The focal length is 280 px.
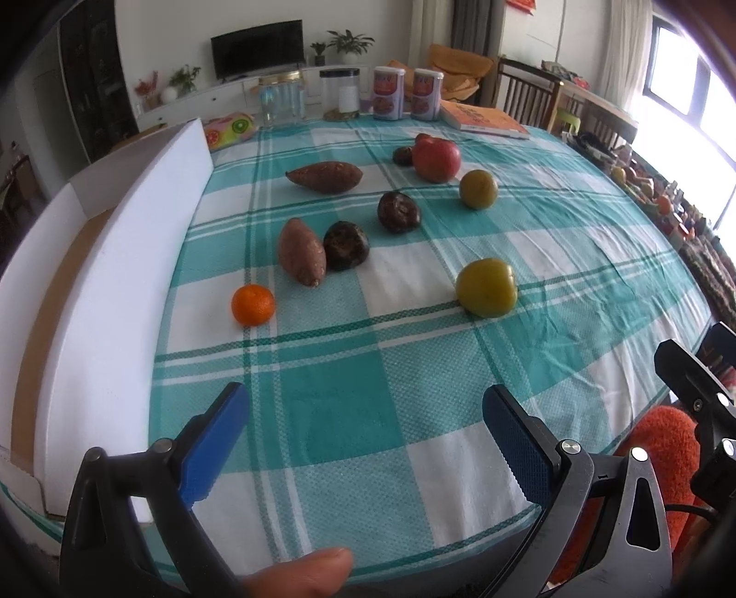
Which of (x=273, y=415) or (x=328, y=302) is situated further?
(x=328, y=302)

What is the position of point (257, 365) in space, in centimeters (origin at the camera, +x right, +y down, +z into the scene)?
(-7.8, 4.4, 19.5)

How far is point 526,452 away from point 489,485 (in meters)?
0.106

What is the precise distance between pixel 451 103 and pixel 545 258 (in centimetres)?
50.9

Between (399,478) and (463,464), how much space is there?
0.043 metres

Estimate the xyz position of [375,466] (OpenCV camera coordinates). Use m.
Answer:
(0.007, 0.101, 0.156)

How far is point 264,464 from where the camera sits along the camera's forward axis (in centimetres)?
15.3

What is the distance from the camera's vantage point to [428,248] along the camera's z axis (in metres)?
0.268

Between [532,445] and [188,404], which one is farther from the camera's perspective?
[188,404]

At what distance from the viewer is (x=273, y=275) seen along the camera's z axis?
0.804 ft

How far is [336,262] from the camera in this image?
0.797 ft

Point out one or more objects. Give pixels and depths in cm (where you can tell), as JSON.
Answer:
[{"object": "small orange", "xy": [253, 304], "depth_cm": 20.1}, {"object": "white box", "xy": [115, 285]}]

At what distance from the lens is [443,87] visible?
1449mm

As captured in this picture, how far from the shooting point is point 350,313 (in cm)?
22.4

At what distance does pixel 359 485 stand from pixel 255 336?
5.23 inches

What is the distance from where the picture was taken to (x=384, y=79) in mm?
431

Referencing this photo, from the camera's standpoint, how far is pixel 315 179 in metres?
0.305

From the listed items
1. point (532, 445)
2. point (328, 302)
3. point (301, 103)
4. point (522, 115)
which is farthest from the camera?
point (522, 115)
